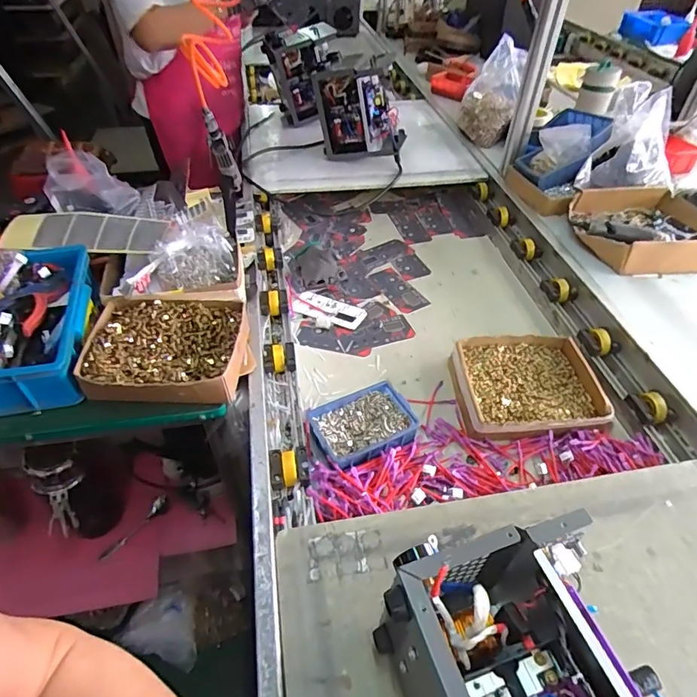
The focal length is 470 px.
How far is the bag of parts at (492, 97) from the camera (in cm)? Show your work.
Edges: (512, 39), (469, 140)
True size: about 31.0 cm
Size in pixels = sqrt((512 - 469)^2 + (140 - 39)^2) = 110 px
Distance from the camera = focal length * true size / size in pixels = 470 * 31.0 / 110 = 132.5 cm
